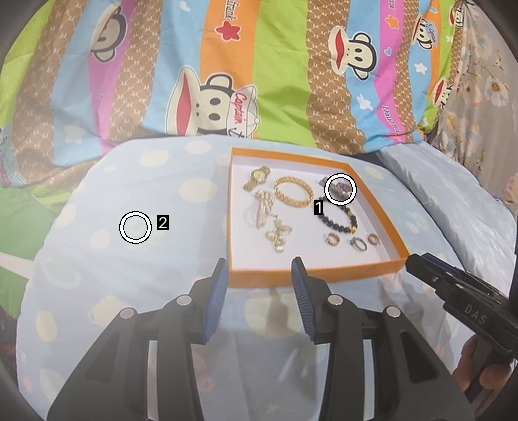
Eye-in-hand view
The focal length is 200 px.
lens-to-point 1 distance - 28.5 cm
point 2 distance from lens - 19.1 cm
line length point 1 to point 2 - 28.1 cm
